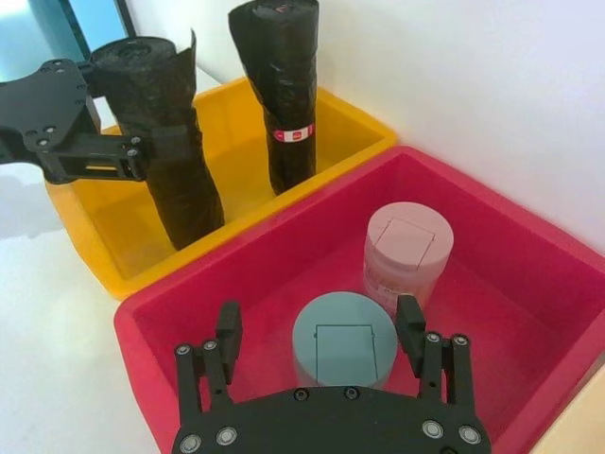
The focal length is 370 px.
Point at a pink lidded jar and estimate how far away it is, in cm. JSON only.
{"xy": [407, 248], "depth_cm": 20.7}
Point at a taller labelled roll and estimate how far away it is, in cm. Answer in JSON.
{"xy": [284, 85], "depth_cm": 25.7}
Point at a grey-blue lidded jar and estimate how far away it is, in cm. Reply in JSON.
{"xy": [343, 353], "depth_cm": 16.6}
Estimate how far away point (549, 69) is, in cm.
19.9
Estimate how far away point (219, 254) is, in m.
0.226
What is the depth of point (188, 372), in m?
0.137
